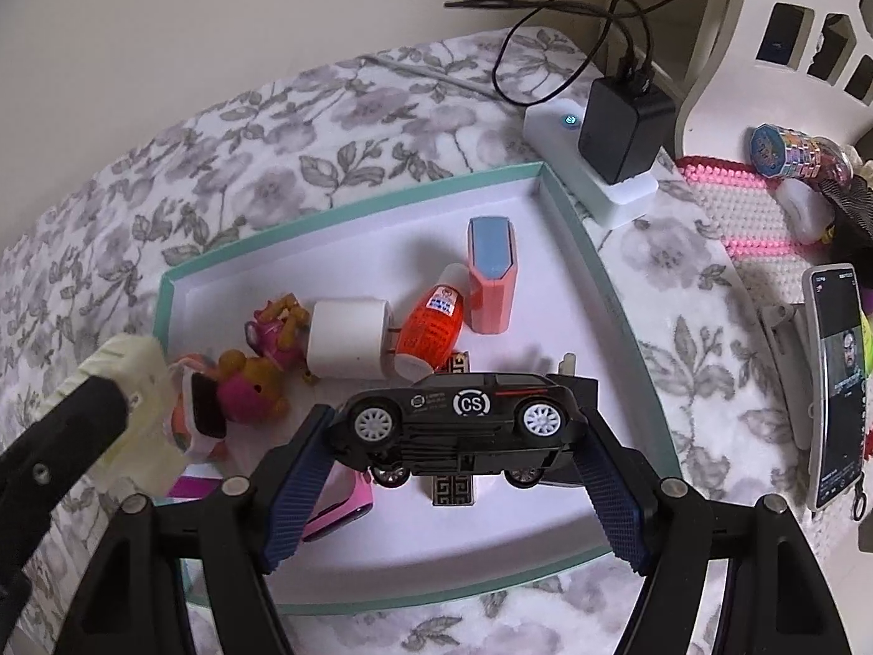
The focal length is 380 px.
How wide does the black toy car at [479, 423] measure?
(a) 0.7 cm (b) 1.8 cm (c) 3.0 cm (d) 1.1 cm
c
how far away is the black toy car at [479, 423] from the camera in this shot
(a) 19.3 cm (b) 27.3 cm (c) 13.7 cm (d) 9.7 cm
d
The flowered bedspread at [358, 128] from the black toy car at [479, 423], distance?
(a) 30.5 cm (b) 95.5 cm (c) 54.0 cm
a
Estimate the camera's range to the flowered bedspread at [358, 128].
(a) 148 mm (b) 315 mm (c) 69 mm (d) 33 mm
b
